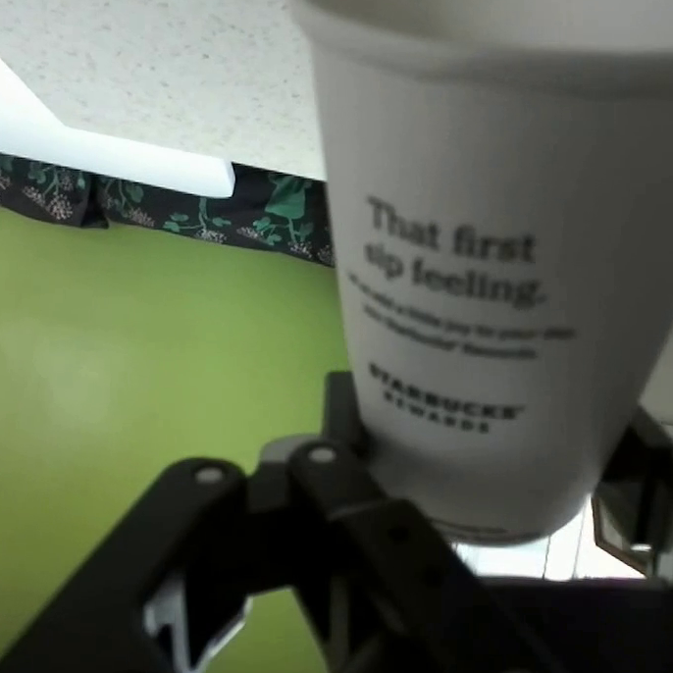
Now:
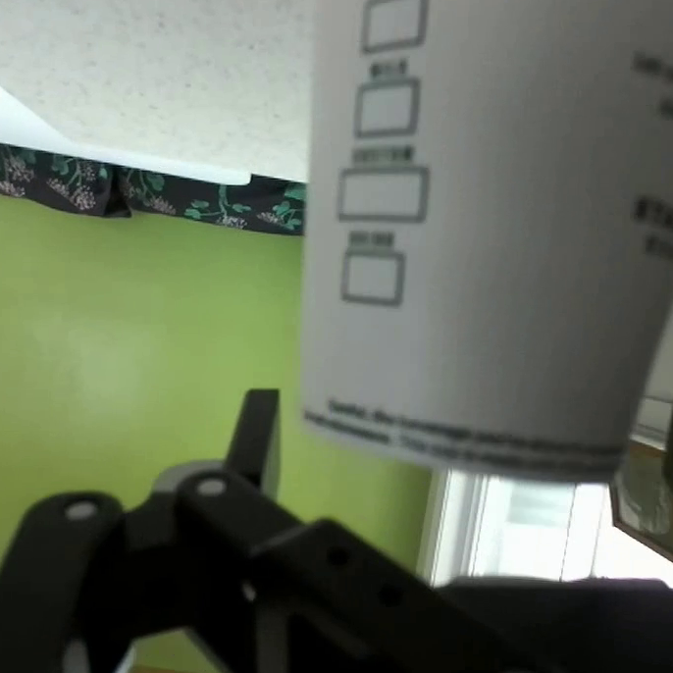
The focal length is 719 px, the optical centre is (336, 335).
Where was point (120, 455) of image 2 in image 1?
[89, 471]
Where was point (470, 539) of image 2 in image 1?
hidden
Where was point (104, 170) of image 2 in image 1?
[82, 179]
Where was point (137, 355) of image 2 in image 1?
[110, 369]
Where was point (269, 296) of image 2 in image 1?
[246, 312]
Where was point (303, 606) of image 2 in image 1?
on the gripper
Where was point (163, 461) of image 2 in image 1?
[133, 478]
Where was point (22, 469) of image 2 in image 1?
out of view
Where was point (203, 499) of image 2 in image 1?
on the gripper
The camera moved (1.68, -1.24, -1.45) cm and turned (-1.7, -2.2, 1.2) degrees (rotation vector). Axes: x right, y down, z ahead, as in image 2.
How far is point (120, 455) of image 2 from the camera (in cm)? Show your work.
Match in image 1: (89, 471)
Lens distortion: small
With the camera's turn undone = (89, 471) rotated by (1.7, 2.2, -1.2) degrees = (123, 452)
Shift in x = 123 − 120 = 3 px, too small to triangulate
Depth by eye ≈ 225.0 cm
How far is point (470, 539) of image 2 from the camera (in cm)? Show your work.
Match in image 1: hidden, so can't triangulate
Depth by eye ≈ 200.6 cm
